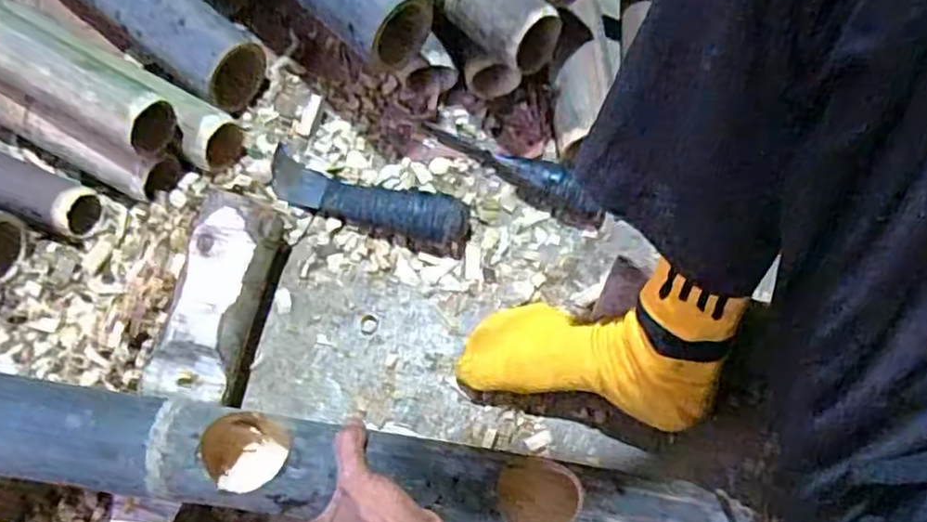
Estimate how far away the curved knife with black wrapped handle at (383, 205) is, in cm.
68.2
